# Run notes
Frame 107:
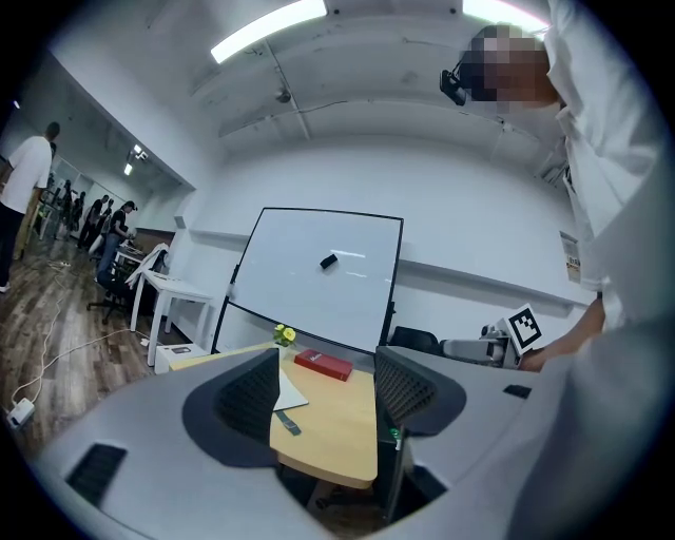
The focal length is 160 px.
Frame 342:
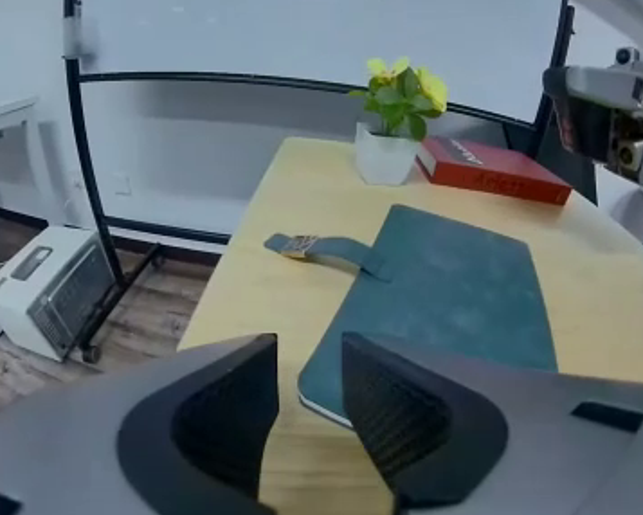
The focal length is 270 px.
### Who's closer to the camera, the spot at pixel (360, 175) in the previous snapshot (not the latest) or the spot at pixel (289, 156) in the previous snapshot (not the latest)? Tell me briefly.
The spot at pixel (360, 175) in the previous snapshot (not the latest), I think.

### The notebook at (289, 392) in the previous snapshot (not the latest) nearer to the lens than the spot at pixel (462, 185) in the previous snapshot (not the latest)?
yes

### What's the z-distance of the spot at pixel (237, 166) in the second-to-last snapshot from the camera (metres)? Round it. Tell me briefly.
Looks like 2.1 metres.

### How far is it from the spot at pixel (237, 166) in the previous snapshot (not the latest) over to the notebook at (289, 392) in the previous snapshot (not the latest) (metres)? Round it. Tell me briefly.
It's about 3.1 metres.

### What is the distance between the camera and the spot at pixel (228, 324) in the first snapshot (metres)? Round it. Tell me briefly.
1.5 metres, roughly.

